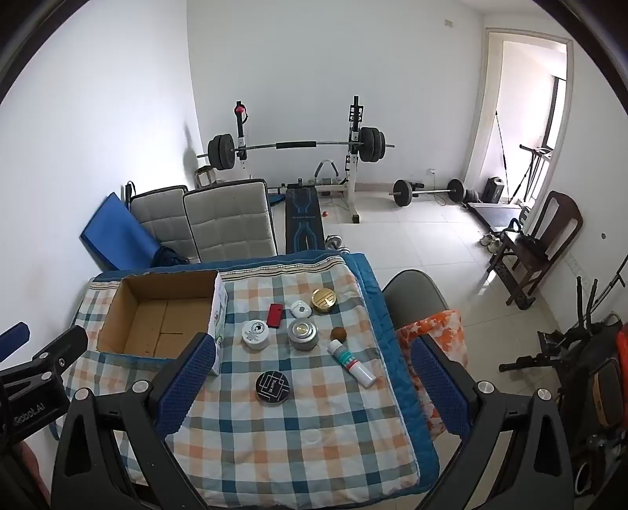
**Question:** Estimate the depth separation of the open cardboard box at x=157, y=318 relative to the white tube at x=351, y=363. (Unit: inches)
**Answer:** 3.9 inches.

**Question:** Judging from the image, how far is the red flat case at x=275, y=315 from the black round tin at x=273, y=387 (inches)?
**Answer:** 7.8 inches.

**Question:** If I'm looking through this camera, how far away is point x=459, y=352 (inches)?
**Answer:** 16.2 inches.

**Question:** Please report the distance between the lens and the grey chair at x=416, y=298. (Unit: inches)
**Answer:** 22.7 inches.

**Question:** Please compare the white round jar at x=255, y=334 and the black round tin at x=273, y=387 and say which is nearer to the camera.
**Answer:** The black round tin.

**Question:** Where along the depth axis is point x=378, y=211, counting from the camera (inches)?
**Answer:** 88.9 inches.

